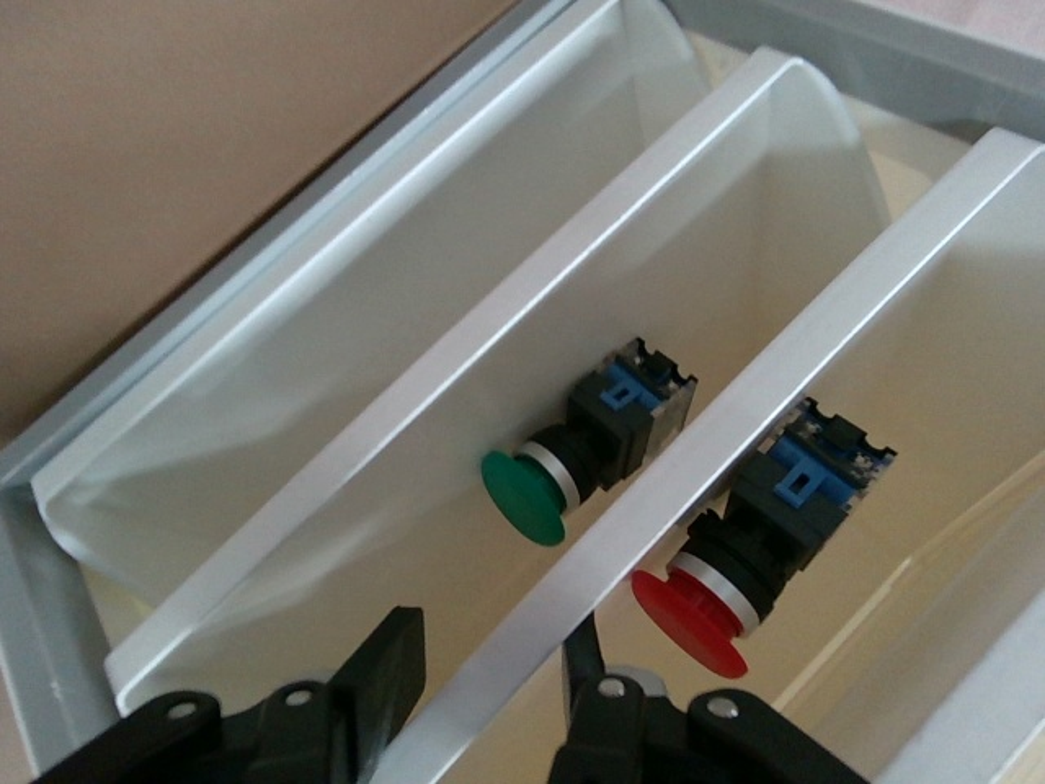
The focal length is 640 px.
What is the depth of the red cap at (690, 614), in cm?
18.2
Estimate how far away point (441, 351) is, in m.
0.166
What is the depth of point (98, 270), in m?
0.182
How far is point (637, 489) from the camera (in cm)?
14.6
